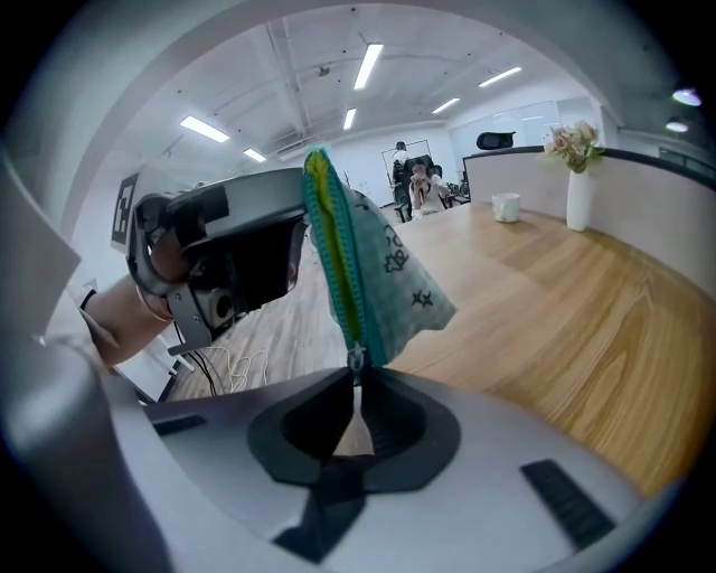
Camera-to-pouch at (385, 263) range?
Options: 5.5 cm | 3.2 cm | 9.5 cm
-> 9.5 cm
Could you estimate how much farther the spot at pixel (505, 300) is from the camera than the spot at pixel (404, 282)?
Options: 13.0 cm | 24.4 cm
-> 13.0 cm
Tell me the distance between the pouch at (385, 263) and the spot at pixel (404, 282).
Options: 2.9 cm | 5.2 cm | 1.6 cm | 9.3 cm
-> 1.6 cm
